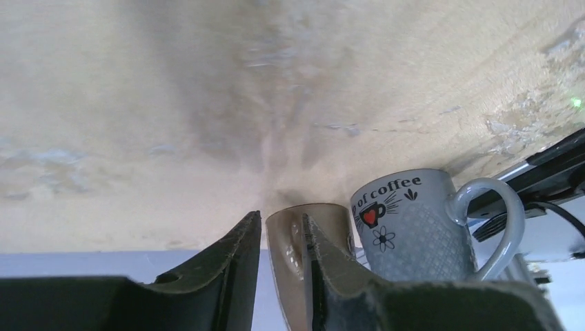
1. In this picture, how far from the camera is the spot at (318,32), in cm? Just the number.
9.0
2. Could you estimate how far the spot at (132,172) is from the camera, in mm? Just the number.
146
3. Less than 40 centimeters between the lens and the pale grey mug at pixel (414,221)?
Yes.
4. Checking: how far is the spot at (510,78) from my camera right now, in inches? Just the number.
4.6
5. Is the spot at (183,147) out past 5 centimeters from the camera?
Yes.
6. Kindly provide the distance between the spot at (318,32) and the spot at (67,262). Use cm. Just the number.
30.3
